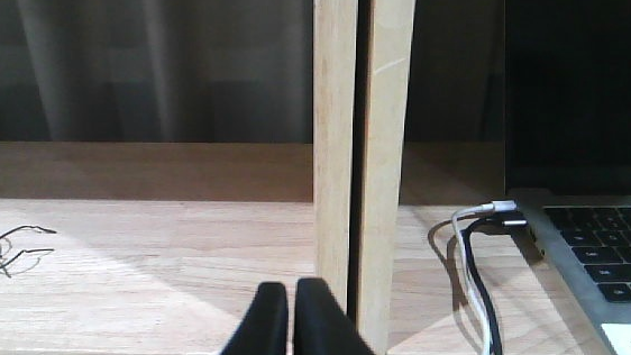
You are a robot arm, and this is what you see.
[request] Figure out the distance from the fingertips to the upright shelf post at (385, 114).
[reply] 15 centimeters
